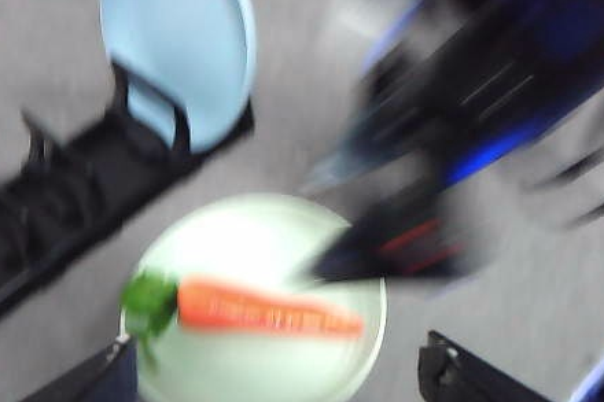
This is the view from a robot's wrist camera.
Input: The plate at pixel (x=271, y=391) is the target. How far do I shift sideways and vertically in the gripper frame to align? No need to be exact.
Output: left by 1 centimeter and down by 20 centimeters
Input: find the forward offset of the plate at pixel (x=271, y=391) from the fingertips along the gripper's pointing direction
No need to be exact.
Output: 27 centimeters
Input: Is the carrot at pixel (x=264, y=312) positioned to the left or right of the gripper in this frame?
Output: left
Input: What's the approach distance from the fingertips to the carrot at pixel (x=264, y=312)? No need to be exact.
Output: 31 centimeters
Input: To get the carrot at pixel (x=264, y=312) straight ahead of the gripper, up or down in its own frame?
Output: down
